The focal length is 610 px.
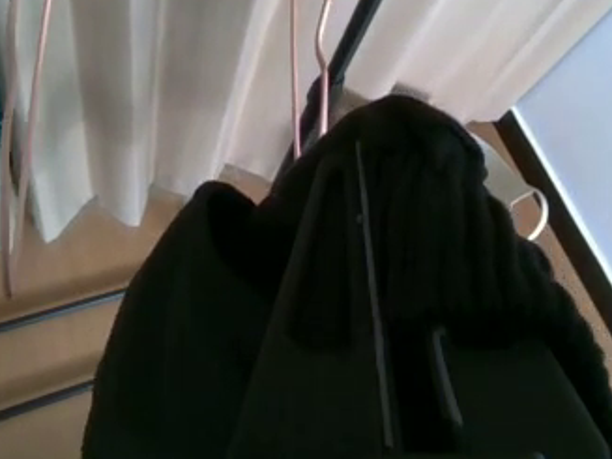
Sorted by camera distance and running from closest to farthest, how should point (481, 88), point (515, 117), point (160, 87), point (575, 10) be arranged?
point (160, 87)
point (575, 10)
point (481, 88)
point (515, 117)

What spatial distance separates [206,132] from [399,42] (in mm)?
411

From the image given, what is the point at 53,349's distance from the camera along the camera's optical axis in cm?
124.6

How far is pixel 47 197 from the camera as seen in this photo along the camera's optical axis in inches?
44.94

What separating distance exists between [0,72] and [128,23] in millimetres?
183

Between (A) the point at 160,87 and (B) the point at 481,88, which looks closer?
(A) the point at 160,87

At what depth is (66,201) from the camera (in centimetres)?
122.8

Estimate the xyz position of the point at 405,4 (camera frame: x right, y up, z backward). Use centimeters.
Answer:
(17.9, 40.7, -107.2)

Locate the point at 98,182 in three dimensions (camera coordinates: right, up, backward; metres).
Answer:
(-0.422, 0.098, -1.259)

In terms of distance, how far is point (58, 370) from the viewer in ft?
4.05

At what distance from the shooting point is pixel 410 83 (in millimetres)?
1385

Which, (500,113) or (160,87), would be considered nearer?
(160,87)

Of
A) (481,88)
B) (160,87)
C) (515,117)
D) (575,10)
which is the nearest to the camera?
(160,87)

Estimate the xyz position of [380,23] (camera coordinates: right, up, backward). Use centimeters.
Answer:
(14.2, 39.1, -112.8)

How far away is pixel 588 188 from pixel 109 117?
1.23 m

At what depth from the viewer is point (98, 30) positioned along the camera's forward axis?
0.85 meters

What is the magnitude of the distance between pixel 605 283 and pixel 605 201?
9.00 inches

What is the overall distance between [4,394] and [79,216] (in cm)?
38.8

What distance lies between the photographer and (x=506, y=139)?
1.81 meters

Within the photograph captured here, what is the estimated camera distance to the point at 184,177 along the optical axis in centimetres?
134.7

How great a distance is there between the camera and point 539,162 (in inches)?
67.72

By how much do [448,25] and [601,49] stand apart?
50.9 cm
